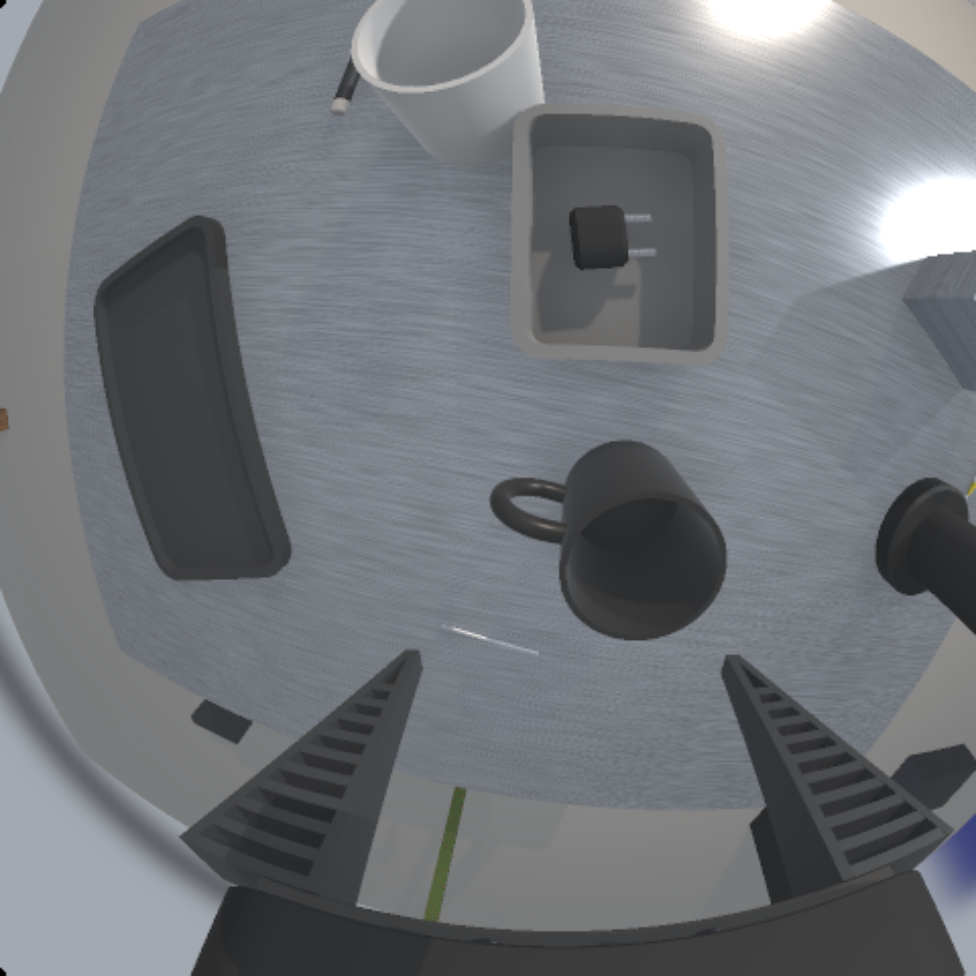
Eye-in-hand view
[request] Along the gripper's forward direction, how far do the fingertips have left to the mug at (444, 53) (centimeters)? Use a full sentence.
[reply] Only counting the approach direction, the mug at (444, 53) is forward of the fingertip plane by 12.6 cm.
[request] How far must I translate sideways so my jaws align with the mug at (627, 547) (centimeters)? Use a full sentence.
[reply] The left/right gap between the gripper fingers and the mug at (627, 547) measures 3.8 cm right.
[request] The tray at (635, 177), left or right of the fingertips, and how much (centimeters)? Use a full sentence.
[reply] To be in line with the tray at (635, 177), the fingertips should slide 3.7 cm right.
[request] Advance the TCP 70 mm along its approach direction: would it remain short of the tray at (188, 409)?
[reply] yep
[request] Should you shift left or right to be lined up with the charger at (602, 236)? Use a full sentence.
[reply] To bring the tool in line with the charger at (602, 236), nudge it right.
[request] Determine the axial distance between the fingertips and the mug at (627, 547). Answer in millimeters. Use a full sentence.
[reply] For the fingertips to be even with the mug at (627, 547), the arm must advance 139 mm.
